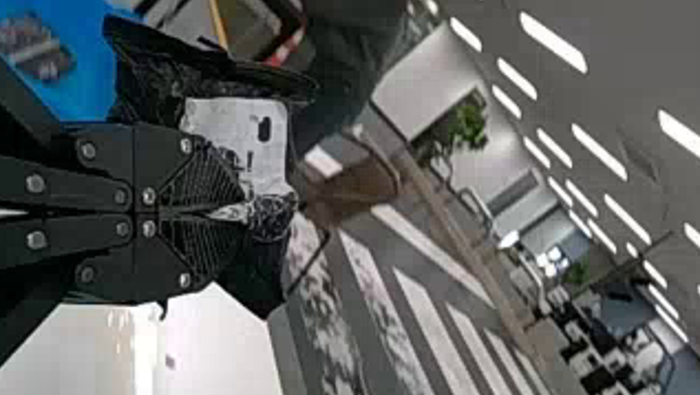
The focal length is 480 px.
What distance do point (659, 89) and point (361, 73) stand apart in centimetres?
336.8

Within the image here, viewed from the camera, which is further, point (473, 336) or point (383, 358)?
point (473, 336)

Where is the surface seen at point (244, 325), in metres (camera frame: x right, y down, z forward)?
(-0.120, 0.147, 0.557)

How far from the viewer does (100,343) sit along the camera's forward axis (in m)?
0.394

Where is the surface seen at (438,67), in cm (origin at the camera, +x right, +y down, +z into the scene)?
(127.9, -187.3, 685.4)

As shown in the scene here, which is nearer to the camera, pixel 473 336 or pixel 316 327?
pixel 316 327

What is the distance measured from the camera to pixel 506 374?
4706 mm

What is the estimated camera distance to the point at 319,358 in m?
2.174

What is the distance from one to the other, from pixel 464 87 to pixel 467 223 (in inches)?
78.25

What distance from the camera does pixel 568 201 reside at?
6647mm

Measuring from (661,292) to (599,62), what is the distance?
389.1 centimetres

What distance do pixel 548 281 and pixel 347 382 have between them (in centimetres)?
544.1

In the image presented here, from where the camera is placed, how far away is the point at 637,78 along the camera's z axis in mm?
4037

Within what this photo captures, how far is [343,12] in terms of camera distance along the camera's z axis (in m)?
1.578

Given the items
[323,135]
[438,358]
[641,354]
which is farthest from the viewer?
[641,354]

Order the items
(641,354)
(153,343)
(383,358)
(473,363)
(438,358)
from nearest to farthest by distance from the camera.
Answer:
(153,343) → (383,358) → (438,358) → (473,363) → (641,354)

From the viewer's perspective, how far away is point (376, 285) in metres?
3.442

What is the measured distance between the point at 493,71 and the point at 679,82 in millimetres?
3407

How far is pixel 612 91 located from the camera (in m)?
4.624

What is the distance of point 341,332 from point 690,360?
639.8 centimetres

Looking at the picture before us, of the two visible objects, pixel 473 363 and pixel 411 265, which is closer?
pixel 473 363

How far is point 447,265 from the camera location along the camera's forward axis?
587.8cm

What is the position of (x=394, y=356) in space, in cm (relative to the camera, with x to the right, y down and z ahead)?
(26.7, 95.1, 282.6)
